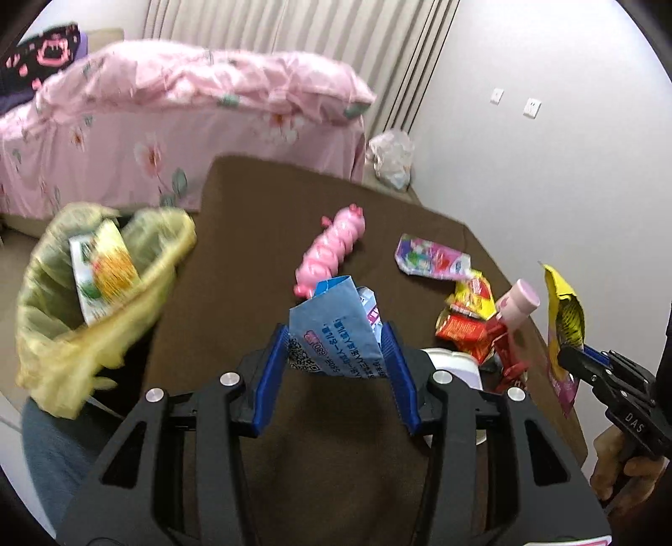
In this image, the depth of the spot at pixel (225, 221) is roughly 0.26 m.
In this image, the depth of the spot at pixel (470, 438) is roughly 0.05 m.
In this image, the depth of the spot at pixel (400, 167) is roughly 1.77 m.
